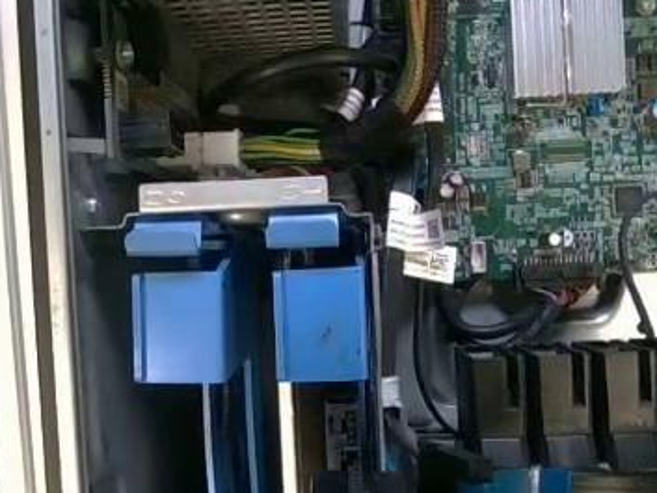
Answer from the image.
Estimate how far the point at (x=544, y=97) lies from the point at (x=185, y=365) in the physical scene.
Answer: 19.7 centimeters
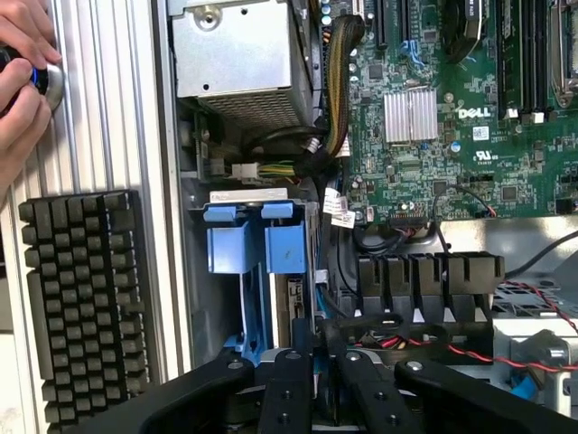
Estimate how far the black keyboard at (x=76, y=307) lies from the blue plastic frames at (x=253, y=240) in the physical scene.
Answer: 26.2 centimeters
